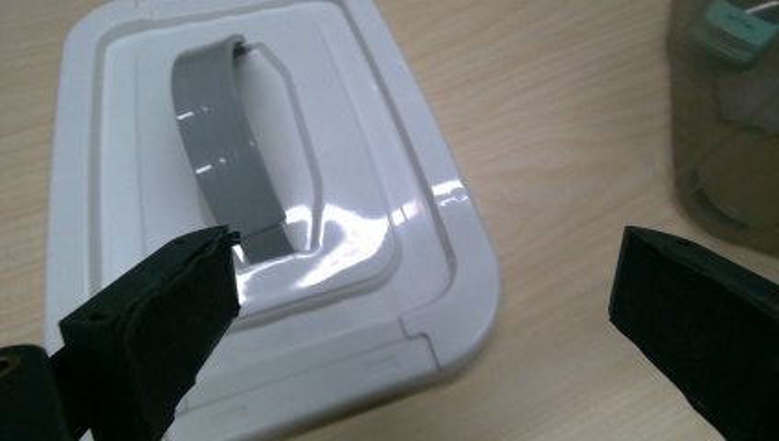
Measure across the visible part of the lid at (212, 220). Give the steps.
True span ≈ 17.8 cm
Endpoints: (48, 220), (480, 220)
Span in the image = 480 − 48 = 432 px
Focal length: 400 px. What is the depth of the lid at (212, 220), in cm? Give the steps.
Distance from the camera = focal length × true span ÷ span in the image = 400 × 17.8 ÷ 432 = 16.5 cm
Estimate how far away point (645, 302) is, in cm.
7.7
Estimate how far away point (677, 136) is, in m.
0.206
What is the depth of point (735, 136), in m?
0.207
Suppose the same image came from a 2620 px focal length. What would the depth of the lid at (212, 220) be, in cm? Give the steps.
Distance from the camera = focal length × true span ÷ span in the image = 2620 × 17.8 ÷ 432 = 108.0 cm
